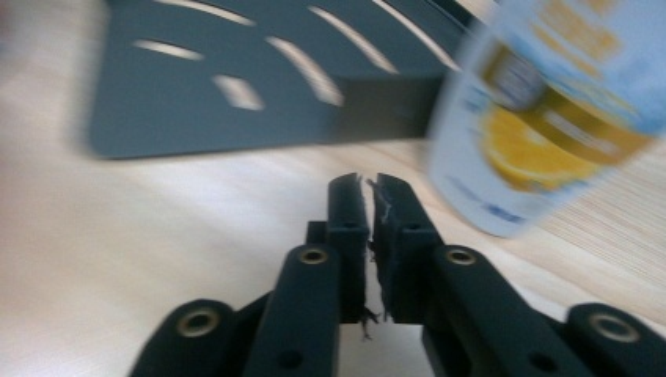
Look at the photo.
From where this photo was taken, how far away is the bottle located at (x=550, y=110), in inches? Roughly 4.1 inches from the viewpoint.
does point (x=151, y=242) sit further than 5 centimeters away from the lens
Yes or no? yes
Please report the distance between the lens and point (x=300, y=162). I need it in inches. Depth: 5.8 inches.
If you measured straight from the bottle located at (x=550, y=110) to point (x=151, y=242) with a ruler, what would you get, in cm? About 13.9 centimeters apart.
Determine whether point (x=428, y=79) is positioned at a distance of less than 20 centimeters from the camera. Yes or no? yes
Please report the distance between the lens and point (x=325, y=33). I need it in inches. Depth: 7.7 inches.
